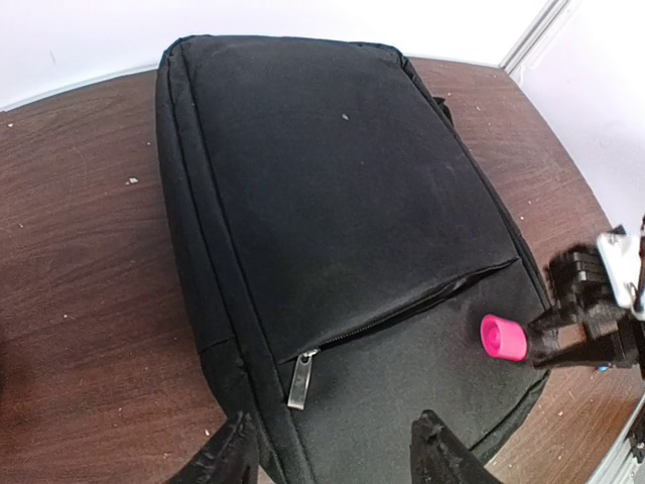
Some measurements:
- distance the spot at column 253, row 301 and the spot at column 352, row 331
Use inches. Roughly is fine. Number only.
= 2
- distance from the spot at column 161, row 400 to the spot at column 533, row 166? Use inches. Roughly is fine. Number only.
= 23
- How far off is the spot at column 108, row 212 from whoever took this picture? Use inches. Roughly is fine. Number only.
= 11
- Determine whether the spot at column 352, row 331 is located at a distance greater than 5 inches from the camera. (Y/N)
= Y
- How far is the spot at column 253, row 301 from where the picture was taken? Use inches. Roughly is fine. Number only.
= 7
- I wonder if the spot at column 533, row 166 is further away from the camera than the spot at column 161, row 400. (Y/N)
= Y
